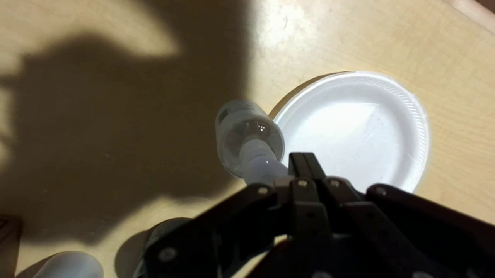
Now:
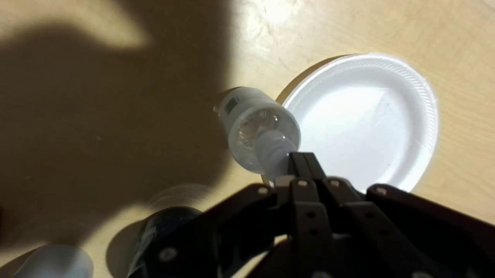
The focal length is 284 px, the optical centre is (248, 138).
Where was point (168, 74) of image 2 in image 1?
[168, 97]
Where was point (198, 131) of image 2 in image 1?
[197, 148]
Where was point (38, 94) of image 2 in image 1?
[54, 116]
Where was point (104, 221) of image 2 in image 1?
[112, 230]
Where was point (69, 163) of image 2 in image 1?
[80, 178]
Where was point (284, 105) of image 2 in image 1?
[275, 120]
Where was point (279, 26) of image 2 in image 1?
[271, 50]
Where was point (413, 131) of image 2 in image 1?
[405, 145]
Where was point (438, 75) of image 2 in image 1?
[429, 90]
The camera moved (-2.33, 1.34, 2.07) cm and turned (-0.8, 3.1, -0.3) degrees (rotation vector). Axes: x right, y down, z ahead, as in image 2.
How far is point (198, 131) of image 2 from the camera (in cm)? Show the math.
In image 1: (197, 148)
Lens distortion: small
Corrected for the turn = (197, 148) rotated by (0.8, -3.1, 0.3) degrees = (181, 144)
Parallax in x = 181 - 198 = -17 px
Pixels from centre = 181 - 248 = -67 px
Depth = (focal length * move right - pixels from centre * move ahead) / parallax = (284 * (-2.33) - (-67) * 2.07) / (-17) = (-661.72 - (-138.69)) / (-17) = -523.03 / (-17) = 30.8 cm
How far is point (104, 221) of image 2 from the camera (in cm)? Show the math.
In image 1: (112, 230)
Lens distortion: small
Corrected for the turn = (112, 230) rotated by (0.8, -3.1, 0.3) degrees = (93, 227)
Parallax in x = 93 - 104 = -11 px
Pixels from centre = 93 - 248 = -155 px
Depth = (focal length * move right - pixels from centre * move ahead) / parallax = (284 * (-2.33) - (-155) * 2.07) / (-11) = (-661.72 - (-320.85)) / (-11) = -340.87 / (-11) = 31.0 cm
